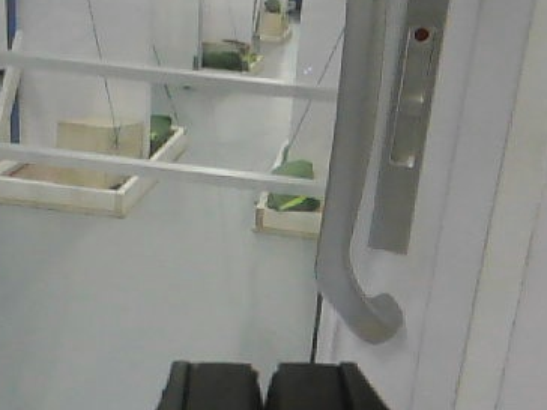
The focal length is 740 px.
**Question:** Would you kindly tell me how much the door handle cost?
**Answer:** Sorry, the photo can't show that.

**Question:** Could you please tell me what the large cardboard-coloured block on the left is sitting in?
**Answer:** A shallow wooden frame

**Question:** Tell me how far it is between the narrow grey lock plate located at (x=403, y=93) and the curved silver-grey handle located at (x=343, y=183). In mm, please. Format: JSON
**Answer:** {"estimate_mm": 75}

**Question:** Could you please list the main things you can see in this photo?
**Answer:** A door handle, a lock plate, white rails, wooden frames, a tan block, green objects, thin cords, a grey floor and dark gripper fingers

